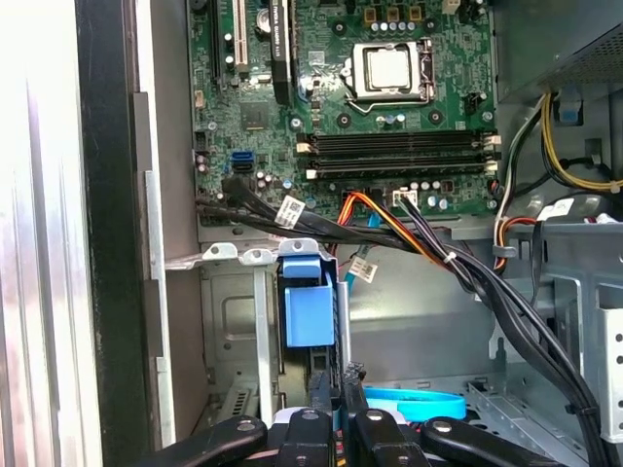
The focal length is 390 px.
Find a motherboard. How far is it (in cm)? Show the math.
Pixel: (327, 99)
Edge pixels: (194, 109), (494, 109)
Size in pixels = 494 - 194 = 300 px
True size ~ 24.4 cm
Distance from the camera = focal length * true size / size in pixels = 390 * 24.4 / 300 = 31.7 cm
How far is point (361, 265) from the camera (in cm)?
27.5
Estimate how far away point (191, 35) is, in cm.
30.5
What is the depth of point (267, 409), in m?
0.17
